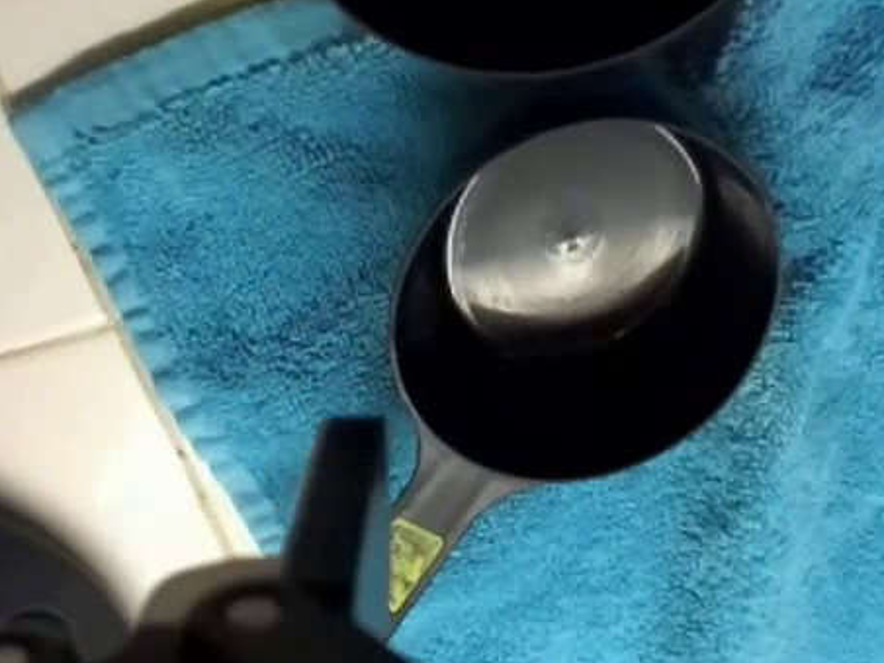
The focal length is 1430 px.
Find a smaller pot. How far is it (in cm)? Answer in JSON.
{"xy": [589, 270], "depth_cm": 34.5}
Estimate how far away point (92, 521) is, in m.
0.386
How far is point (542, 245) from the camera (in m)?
0.342
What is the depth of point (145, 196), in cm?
33.8
